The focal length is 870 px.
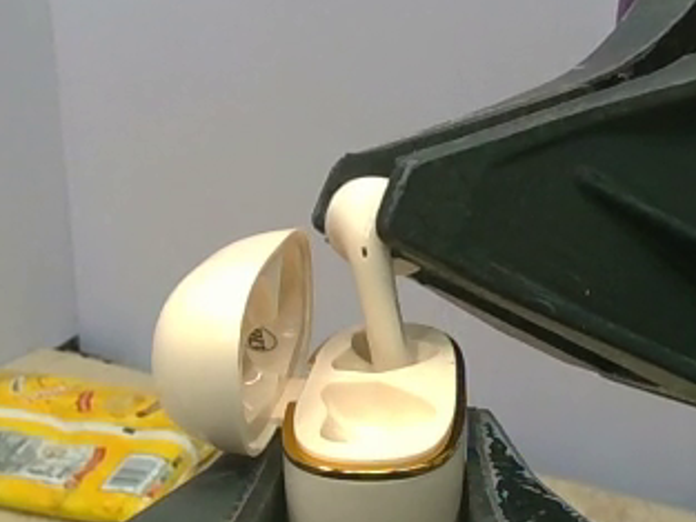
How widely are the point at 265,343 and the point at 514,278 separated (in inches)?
1.59

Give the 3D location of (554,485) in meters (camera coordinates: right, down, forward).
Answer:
(0.170, 0.185, 0.695)

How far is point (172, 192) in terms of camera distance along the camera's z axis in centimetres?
85.0

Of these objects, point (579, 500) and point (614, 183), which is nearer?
point (614, 183)

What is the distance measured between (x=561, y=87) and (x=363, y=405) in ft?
0.256

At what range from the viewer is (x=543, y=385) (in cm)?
72.7

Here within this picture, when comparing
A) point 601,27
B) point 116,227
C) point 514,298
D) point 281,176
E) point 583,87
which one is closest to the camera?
point 514,298

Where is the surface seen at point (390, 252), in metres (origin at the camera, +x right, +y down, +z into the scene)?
(0.006, -0.001, 0.129)

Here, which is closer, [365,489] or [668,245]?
[365,489]

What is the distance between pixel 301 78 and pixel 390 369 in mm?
654

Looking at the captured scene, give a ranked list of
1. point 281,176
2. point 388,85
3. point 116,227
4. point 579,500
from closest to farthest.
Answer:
1. point 579,500
2. point 388,85
3. point 281,176
4. point 116,227

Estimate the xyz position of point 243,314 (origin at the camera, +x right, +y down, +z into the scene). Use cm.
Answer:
(-1.3, 0.7, 10.9)

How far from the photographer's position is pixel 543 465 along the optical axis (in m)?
0.746

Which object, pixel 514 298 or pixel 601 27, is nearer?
pixel 514 298

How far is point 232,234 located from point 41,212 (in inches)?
7.91

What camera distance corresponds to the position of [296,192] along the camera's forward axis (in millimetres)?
787

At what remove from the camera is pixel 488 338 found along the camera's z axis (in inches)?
29.04

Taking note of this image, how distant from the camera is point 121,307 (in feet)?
3.024

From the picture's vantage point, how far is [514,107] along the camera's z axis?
0.152m

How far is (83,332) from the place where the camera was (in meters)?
0.957

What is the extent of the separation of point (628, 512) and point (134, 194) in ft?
1.784

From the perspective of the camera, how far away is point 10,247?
2.801 ft
